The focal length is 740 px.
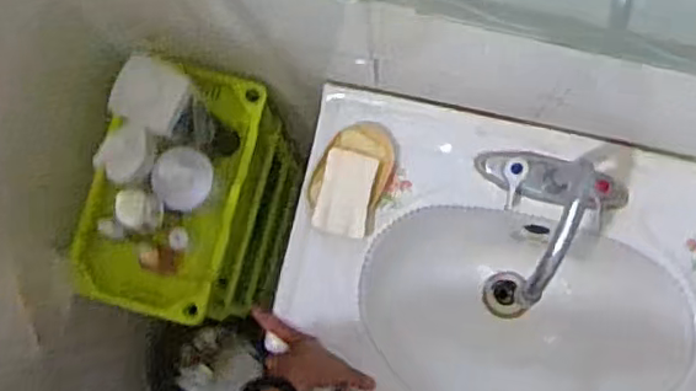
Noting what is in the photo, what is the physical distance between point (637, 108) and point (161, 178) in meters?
0.60

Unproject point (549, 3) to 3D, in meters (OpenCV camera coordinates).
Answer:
(0.285, -0.273, 1.044)

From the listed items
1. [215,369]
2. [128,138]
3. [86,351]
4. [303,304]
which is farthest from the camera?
[215,369]

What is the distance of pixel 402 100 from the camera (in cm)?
94.5

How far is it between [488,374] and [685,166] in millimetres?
366

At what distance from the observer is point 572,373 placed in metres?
0.96

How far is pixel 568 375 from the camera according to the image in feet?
3.16

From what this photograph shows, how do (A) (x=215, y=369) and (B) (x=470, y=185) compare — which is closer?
(B) (x=470, y=185)

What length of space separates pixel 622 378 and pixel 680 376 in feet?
0.22

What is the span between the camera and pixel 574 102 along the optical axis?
0.92 m

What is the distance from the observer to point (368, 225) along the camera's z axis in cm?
91.5

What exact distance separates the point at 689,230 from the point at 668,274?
0.06 metres

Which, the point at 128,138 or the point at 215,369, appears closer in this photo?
the point at 128,138

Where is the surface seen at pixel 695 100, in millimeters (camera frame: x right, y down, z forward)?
(419, -115, 888)

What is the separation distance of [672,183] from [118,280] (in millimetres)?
728

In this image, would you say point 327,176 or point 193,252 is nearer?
point 327,176

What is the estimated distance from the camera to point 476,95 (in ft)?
3.09

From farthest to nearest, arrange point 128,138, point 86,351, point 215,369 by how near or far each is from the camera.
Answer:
point 215,369, point 86,351, point 128,138

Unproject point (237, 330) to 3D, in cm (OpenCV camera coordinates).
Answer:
(-24.3, 29.8, 162.7)

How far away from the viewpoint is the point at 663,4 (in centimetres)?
101.9

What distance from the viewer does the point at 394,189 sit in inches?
37.38

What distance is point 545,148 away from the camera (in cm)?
94.0

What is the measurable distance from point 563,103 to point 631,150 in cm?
10.2
